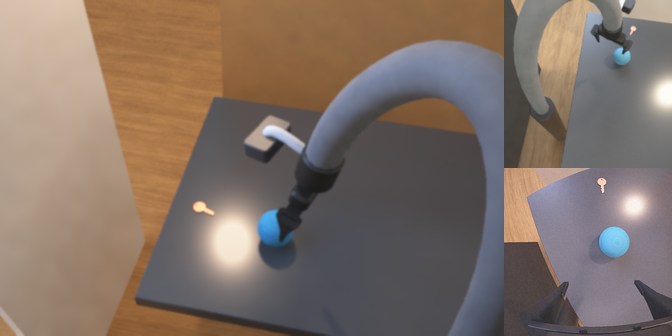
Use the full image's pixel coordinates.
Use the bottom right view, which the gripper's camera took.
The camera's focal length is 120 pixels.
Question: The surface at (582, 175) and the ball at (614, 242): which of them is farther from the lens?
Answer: the surface at (582, 175)

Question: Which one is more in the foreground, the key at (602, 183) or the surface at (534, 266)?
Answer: the key at (602, 183)

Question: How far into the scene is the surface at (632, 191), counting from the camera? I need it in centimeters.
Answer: roughly 27.0 cm

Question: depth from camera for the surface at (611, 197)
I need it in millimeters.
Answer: roughly 274 mm

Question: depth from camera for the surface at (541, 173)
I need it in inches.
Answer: roughly 21.2 in

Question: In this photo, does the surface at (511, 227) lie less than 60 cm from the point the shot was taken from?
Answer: no

